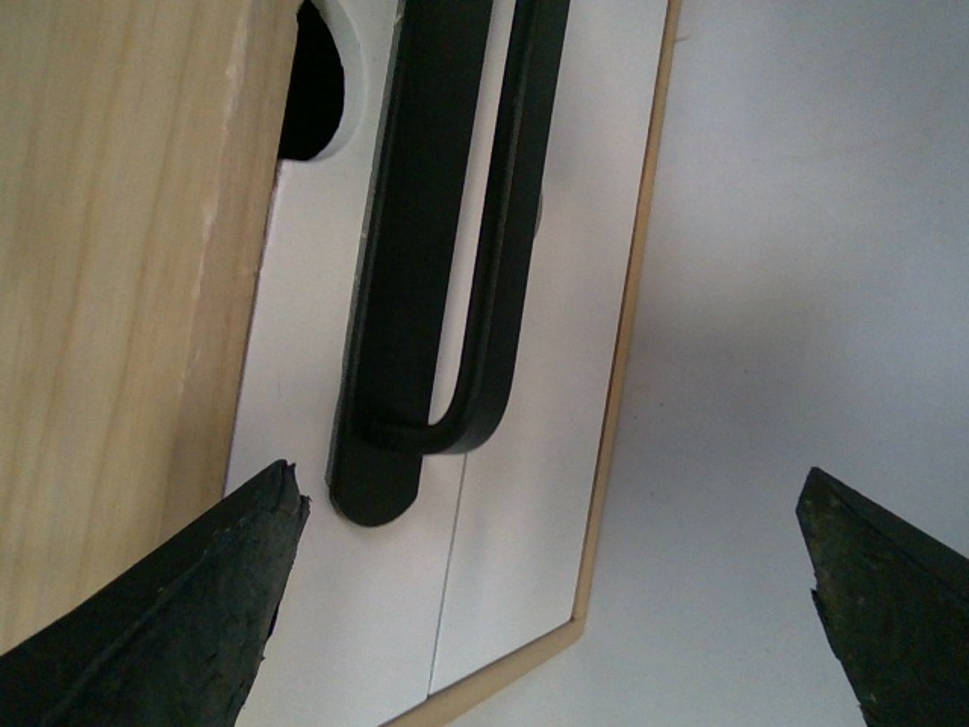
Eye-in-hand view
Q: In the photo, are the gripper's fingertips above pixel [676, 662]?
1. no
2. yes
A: 2. yes
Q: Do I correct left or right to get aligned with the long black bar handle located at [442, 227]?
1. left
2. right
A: 1. left
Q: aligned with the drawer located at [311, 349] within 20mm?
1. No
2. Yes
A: 1. No
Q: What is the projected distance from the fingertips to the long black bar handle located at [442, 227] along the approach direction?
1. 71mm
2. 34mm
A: 1. 71mm
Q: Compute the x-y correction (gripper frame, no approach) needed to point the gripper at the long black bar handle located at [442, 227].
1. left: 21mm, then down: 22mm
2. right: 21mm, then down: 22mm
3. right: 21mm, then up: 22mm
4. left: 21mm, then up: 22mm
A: 4. left: 21mm, then up: 22mm
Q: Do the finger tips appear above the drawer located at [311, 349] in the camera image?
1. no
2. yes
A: 1. no
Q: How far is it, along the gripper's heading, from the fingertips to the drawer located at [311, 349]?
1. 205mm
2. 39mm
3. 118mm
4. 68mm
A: 2. 39mm
